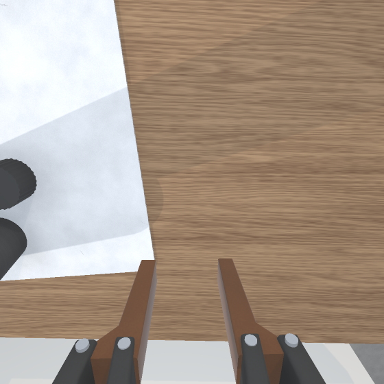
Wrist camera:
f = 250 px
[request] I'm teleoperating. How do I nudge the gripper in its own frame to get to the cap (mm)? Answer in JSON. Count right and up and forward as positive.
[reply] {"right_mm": -172, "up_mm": 17, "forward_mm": 122}
